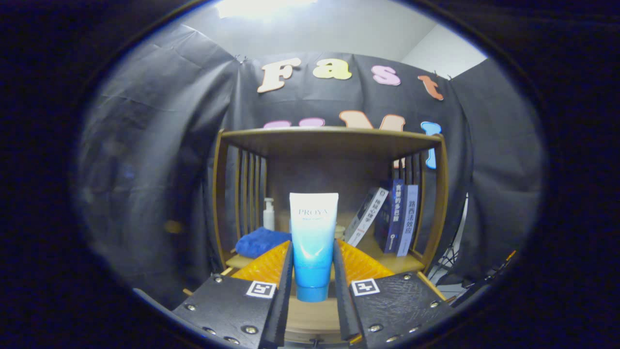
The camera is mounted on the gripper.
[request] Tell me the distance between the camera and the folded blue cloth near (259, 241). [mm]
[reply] around 399 mm
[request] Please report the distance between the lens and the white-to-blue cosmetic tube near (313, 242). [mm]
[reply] around 121 mm
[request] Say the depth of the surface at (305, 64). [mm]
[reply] around 767 mm
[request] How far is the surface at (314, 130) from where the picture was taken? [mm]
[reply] around 313 mm
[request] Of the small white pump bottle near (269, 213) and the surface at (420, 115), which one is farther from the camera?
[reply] the surface at (420, 115)
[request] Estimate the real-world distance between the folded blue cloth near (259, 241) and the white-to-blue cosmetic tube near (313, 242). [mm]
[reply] around 345 mm
